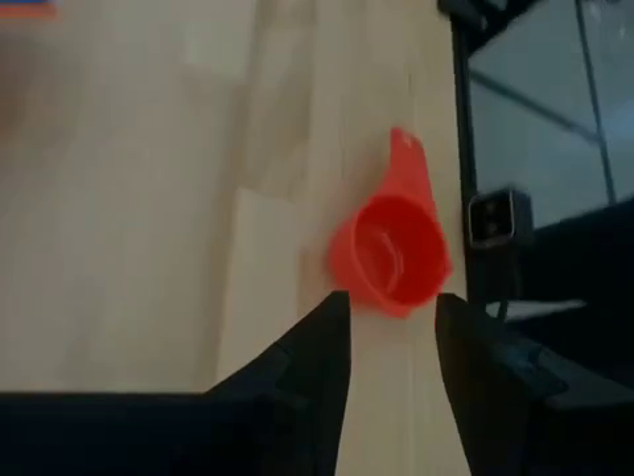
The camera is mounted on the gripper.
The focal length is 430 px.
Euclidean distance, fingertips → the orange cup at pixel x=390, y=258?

about 8.1 inches

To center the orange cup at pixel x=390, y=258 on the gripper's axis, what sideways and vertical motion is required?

0.4 inches right and 2.5 inches down

